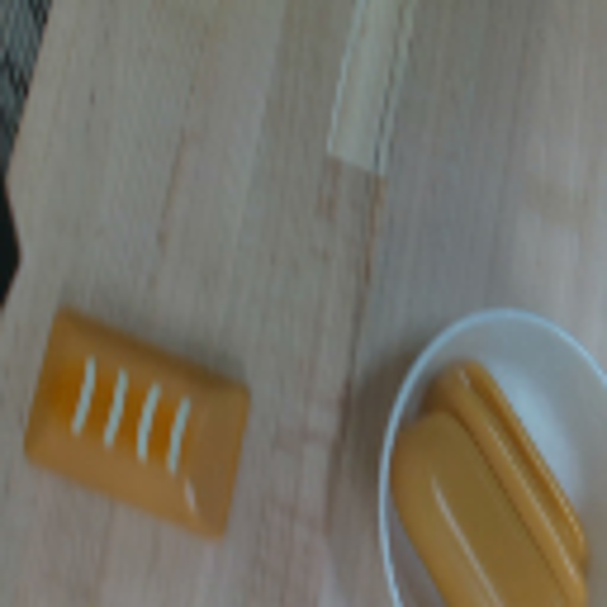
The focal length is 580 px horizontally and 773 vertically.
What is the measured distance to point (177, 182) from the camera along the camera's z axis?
1.005ft

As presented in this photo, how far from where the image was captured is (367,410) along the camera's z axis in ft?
0.951

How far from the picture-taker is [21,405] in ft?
0.950

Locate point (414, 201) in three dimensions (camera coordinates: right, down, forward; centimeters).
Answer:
(5.8, -3.9, 30.6)

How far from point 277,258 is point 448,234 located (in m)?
0.089

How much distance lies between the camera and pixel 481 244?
11.90 inches

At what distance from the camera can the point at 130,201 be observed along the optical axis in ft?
0.998

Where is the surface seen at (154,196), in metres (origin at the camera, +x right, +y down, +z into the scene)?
(-0.078, -0.041, 0.305)

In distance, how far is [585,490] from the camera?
0.264m

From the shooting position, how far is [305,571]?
27.9cm

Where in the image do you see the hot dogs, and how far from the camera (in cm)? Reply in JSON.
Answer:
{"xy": [490, 495], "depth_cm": 24.2}

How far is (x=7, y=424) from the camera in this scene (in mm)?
287

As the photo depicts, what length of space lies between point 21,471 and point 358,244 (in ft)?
0.606

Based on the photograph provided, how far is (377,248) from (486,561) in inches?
4.87

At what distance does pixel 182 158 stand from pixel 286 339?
90 millimetres
